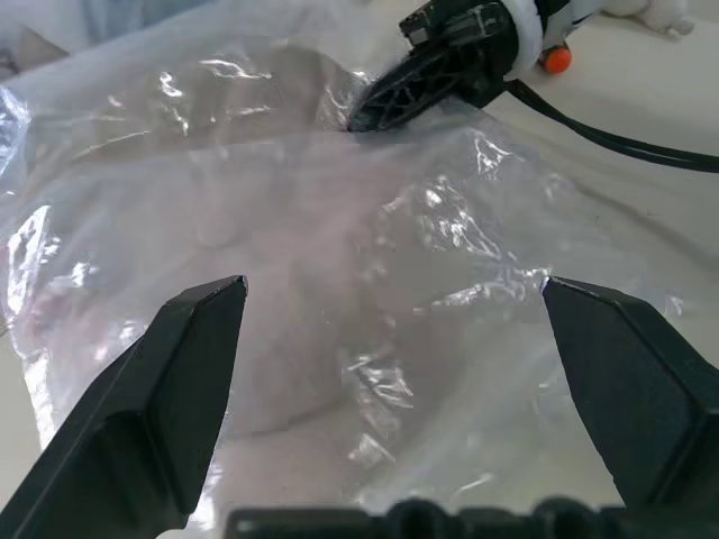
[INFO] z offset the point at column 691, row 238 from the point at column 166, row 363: 19.9cm.
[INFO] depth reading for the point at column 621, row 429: 7.3cm.
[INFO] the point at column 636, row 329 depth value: 7.1cm.
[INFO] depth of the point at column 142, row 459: 6.2cm.
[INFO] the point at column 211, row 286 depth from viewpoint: 8.9cm.
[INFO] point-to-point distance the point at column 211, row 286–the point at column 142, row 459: 3.6cm.
